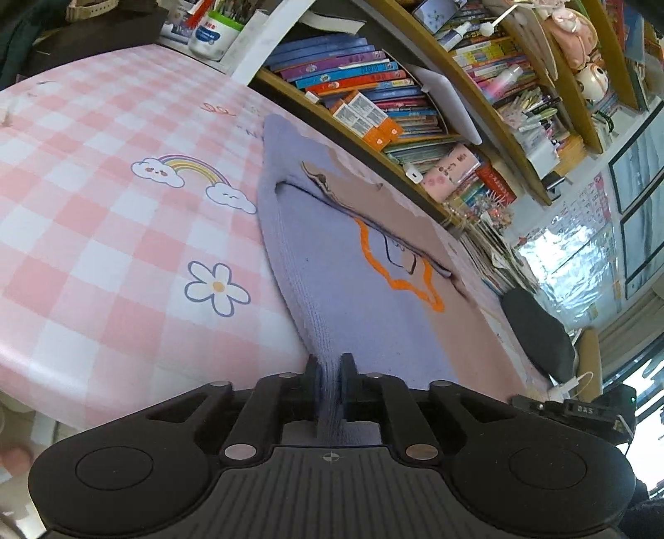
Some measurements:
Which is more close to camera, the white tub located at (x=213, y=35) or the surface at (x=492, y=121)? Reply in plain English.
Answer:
Of the surface at (x=492, y=121) and the white tub located at (x=213, y=35), the one nearer the lens is the white tub located at (x=213, y=35).
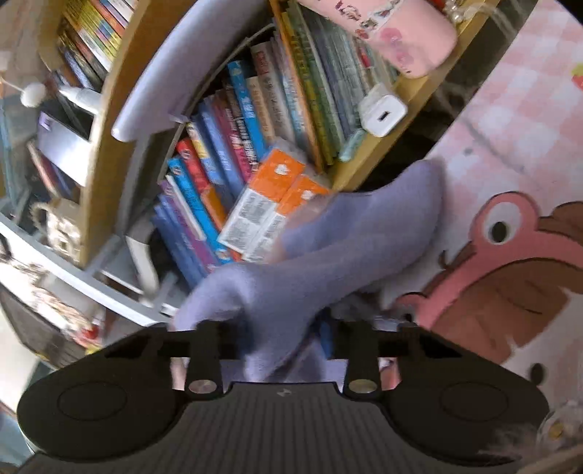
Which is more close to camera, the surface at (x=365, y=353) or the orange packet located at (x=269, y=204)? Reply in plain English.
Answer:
Of the orange packet located at (x=269, y=204) and the surface at (x=365, y=353), the one nearer the lens is the surface at (x=365, y=353).
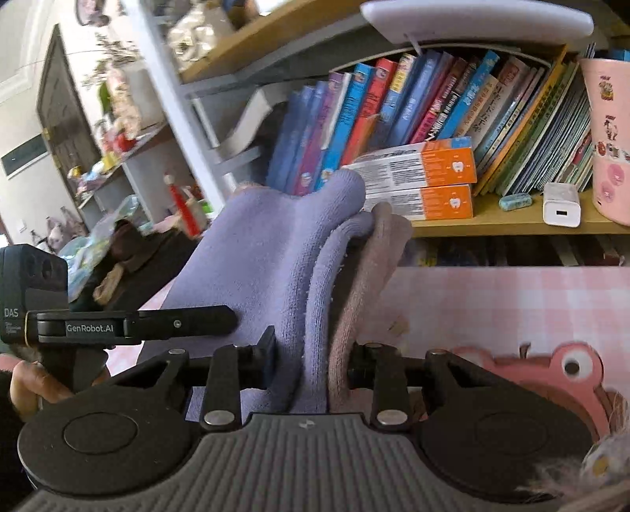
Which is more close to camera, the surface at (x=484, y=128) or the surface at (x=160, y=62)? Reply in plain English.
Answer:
Of the surface at (x=160, y=62) and the surface at (x=484, y=128), the one nearer the lens is the surface at (x=484, y=128).
